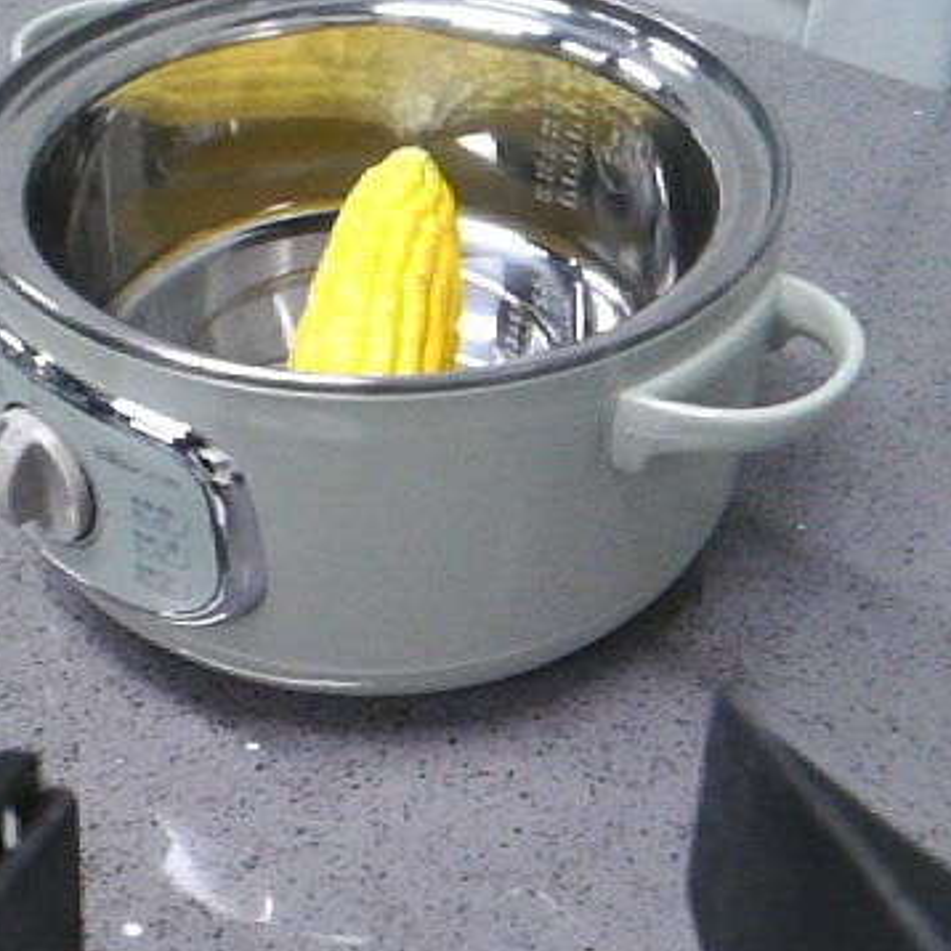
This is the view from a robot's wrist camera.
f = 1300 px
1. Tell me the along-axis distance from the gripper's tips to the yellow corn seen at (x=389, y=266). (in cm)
roughly 30.3 centimetres
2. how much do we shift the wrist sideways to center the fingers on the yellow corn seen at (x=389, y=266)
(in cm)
right by 0.6 centimetres
